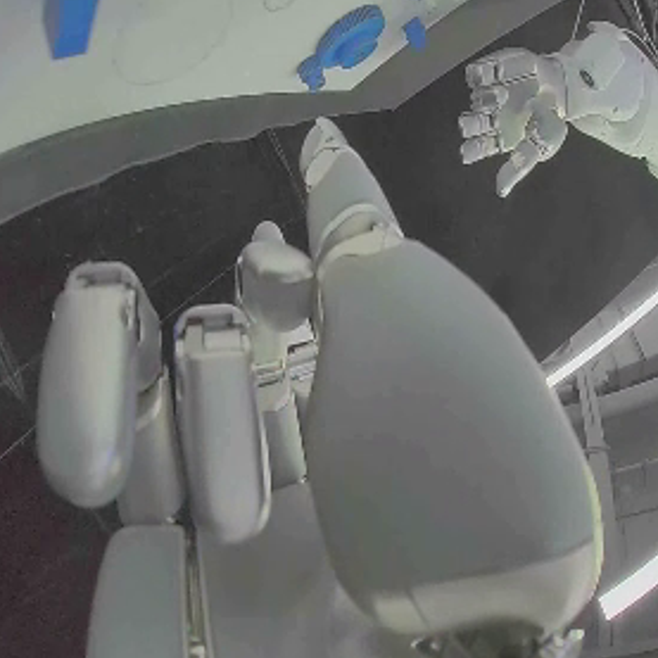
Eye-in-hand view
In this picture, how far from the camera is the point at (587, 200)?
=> Approximately 92.3 cm.
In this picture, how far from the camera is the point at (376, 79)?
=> Approximately 41.4 cm.
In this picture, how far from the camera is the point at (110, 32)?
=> Approximately 9.0 cm.
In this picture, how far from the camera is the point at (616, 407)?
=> Approximately 219.2 cm.
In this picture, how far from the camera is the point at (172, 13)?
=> Approximately 10.4 cm.
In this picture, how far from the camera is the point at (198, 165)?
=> Approximately 69.2 cm.
